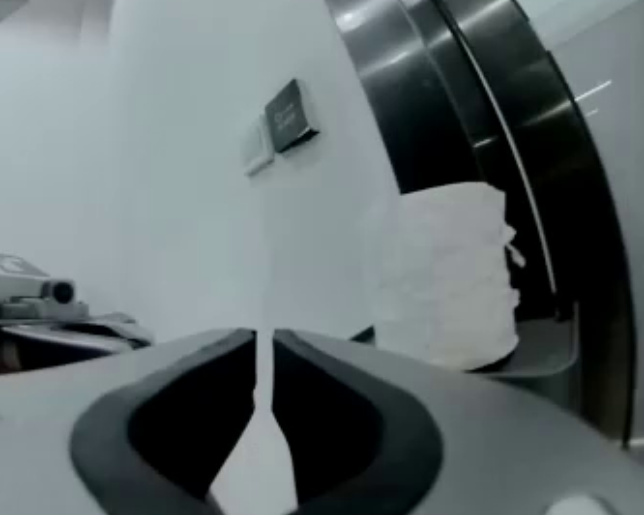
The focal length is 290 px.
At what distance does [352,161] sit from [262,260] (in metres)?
0.267

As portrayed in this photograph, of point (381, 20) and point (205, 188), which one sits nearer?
point (381, 20)

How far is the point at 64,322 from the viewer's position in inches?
7.33

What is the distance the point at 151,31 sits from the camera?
814mm

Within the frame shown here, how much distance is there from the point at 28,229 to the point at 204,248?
207.5 centimetres

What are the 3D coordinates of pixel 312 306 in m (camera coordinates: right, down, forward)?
(-0.014, 0.078, 0.471)

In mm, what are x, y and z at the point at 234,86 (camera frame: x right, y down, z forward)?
(-169, -344, 504)

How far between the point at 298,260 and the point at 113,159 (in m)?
1.659

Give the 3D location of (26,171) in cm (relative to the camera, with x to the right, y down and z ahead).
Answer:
(-230.0, -55.3, 150.5)

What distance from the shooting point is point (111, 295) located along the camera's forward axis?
6.389 ft

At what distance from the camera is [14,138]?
4.623ft

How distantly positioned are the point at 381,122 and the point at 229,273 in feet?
1.578

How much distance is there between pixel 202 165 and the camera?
0.646 m

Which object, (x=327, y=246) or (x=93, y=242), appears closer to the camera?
(x=327, y=246)

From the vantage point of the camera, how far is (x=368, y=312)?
1.300 feet

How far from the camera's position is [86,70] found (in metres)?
1.766

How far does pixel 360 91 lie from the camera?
328mm

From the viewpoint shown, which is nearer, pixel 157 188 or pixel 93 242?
pixel 157 188

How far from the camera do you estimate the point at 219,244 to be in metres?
0.642

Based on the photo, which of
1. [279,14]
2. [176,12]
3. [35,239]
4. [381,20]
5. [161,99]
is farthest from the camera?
[35,239]

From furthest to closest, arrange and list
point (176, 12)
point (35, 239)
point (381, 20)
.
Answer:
point (35, 239)
point (176, 12)
point (381, 20)

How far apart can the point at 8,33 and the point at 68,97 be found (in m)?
1.038

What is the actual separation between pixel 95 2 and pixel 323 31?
356.9 centimetres
